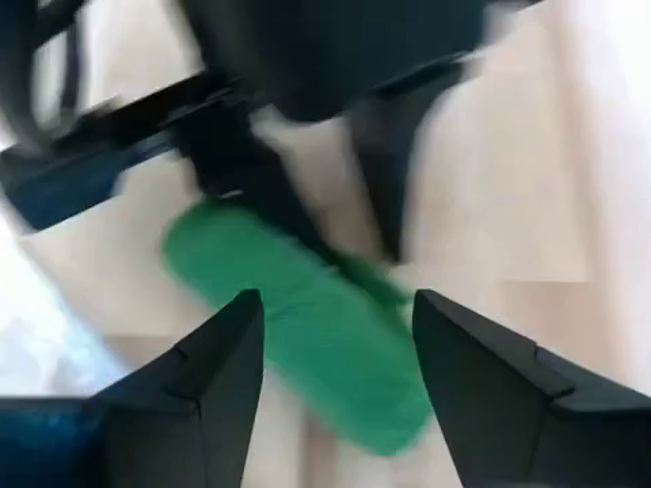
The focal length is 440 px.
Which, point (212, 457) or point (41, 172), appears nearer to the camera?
point (212, 457)

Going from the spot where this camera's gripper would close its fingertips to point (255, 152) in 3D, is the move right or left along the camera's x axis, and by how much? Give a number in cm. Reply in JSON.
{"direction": "left", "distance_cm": 2.3}

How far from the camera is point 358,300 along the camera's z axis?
5.83 inches

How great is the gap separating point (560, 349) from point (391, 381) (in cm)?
8.5

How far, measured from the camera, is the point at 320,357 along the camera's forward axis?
142mm

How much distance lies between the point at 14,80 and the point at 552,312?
0.198 m

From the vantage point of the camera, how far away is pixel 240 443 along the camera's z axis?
0.085m

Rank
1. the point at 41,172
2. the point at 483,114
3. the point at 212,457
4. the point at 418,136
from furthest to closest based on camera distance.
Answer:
the point at 483,114, the point at 418,136, the point at 41,172, the point at 212,457

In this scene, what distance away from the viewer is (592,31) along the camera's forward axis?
0.236 metres

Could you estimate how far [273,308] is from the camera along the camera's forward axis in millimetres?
142

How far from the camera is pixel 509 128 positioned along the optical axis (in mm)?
214

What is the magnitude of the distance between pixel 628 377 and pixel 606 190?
0.083 meters

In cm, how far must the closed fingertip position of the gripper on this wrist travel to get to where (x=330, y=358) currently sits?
3.8

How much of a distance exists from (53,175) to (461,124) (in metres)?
0.176

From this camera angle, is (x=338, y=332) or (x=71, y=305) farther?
(x=71, y=305)

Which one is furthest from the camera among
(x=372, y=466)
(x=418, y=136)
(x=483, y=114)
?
(x=483, y=114)

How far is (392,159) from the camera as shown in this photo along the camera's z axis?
0.143m

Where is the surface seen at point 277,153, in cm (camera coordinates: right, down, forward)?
(-1.4, -2.6, 12.6)

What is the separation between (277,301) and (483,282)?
0.095 m

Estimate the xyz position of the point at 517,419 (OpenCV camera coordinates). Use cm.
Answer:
(2.9, 2.6, 6.8)

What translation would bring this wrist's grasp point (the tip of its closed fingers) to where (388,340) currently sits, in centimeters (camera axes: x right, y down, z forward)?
(1.7, 1.4, 3.6)

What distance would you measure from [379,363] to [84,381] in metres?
0.110

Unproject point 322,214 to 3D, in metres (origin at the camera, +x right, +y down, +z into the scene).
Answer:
(-0.002, -0.013, 0.191)

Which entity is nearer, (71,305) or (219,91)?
(219,91)

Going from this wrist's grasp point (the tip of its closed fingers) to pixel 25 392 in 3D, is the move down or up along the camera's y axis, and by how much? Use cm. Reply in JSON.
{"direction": "down", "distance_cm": 3.8}

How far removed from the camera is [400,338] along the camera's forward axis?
14.8cm

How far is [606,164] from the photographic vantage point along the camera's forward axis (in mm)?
213
